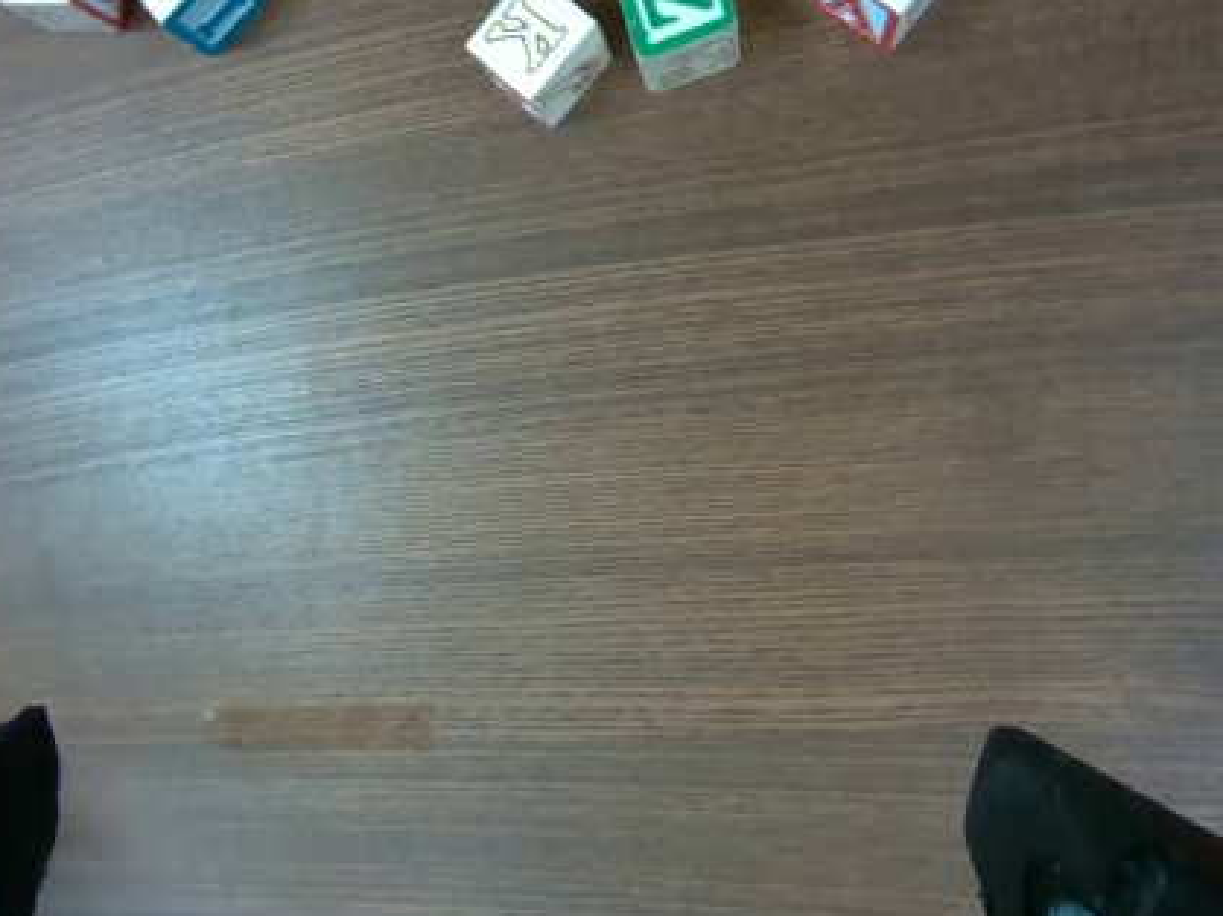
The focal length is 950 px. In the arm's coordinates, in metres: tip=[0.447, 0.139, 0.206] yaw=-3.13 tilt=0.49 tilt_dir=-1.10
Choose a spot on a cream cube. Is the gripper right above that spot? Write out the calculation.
Cream cube: at (538, 45)
Spot straight below the gripper: (669, 543)
Offset right in the image ≈ -0.037 m
Offset up in the image ≈ 0.149 m
Image right, in the arm's axes = (cos(yaw), sin(yaw)) = (cos(-3.13), sin(-3.13)) = (-1.000, -0.012)
Image up, in the arm's axes = (-sin(yaw), cos(yaw)) = (0.012, -1.000)
Move = offset right * image right + offset up * image up = -0.037 * (-1.000, -0.012) + 0.149 * (0.012, -1.000) = (0.039, -0.149) m
Goal = tip + move = (0.447, 0.139) + (0.039, -0.149) = (0.486, -0.010) m
Length of the move = sqrt(0.039^2 + (-0.149)^2) = 0.154 m
Lined up (within 0.02 m)? 0.154 >= 0.02, so no
